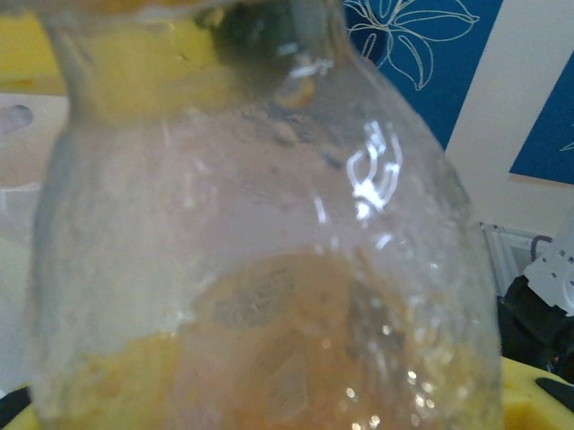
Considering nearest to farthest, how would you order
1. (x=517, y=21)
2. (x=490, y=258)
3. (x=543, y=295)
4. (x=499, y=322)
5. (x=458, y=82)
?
(x=543, y=295) → (x=499, y=322) → (x=517, y=21) → (x=458, y=82) → (x=490, y=258)

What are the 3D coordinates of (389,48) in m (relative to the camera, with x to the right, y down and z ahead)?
(0.174, -0.283, 0.599)

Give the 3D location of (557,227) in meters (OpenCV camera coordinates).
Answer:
(0.544, 0.026, 0.703)

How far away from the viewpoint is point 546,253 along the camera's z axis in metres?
0.395

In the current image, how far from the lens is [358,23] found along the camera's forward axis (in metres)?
0.590

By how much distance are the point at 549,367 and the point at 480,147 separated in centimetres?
38.2

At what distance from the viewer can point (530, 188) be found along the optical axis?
0.673 m

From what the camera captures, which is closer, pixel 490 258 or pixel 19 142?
pixel 19 142

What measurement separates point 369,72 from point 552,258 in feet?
1.365

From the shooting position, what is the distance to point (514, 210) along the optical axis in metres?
0.708

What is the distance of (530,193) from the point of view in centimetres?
68.0

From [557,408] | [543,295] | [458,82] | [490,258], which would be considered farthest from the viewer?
[490,258]

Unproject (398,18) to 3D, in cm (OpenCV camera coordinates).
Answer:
(18.1, -31.9, 56.8)

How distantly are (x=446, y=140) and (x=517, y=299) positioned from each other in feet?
1.106

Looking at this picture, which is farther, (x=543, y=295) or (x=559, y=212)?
(x=559, y=212)

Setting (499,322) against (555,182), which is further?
(555,182)

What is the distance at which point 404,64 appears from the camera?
0.607 metres

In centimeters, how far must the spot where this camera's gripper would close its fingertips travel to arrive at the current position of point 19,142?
46.6

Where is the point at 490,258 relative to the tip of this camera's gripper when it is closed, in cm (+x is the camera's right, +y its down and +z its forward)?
(37.5, 4.7, 55.7)

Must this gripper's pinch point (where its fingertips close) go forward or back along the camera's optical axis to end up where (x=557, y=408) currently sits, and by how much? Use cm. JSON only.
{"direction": "back", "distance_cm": 3.8}

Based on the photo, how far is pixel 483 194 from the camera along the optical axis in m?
0.707

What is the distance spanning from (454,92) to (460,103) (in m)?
0.023

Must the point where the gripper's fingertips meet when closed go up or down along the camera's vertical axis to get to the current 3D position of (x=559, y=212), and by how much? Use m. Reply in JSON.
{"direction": "up", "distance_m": 0.038}

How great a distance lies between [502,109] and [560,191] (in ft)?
0.680

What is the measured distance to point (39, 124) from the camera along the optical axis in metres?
0.425

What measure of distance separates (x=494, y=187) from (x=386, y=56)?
0.336 meters

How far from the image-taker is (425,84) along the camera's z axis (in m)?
0.616
